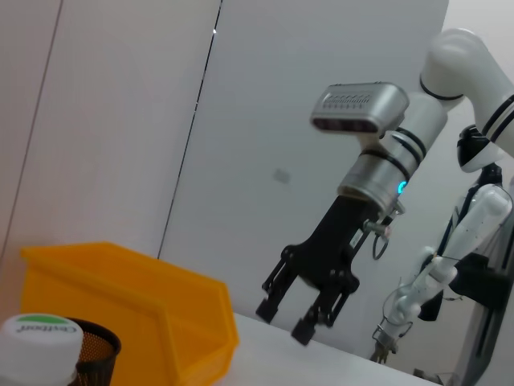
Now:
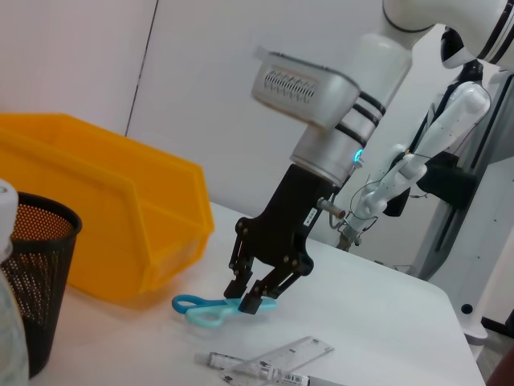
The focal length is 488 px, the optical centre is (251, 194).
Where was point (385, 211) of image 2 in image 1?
[419, 316]
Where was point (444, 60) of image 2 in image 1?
[462, 165]
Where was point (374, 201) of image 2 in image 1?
[407, 305]
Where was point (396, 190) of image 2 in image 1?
[428, 294]
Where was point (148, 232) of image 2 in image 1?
[178, 348]
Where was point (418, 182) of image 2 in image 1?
[450, 285]
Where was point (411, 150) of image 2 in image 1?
[439, 253]
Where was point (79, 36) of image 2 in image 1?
[121, 172]
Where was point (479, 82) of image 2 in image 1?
[499, 184]
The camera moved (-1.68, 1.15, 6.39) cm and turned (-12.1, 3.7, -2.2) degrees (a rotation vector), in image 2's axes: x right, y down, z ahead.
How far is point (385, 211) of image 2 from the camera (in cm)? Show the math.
Same point in image 1: (419, 316)
Lens distortion: small
Without the rotation = (419, 316) rotated by (12.1, -3.7, 2.2) degrees = (377, 215)
Parallax in x = 377 - 385 = -8 px, too small to triangulate
Depth by eye ≈ 206.7 cm
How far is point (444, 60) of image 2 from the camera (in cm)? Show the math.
Same point in image 1: (462, 165)
Lens distortion: small
Without the rotation = (462, 165) rotated by (12.1, -3.7, 2.2) degrees = (435, 69)
Parallax in x = 435 - 444 = -9 px, too small to triangulate
Depth by eye ≈ 192.9 cm
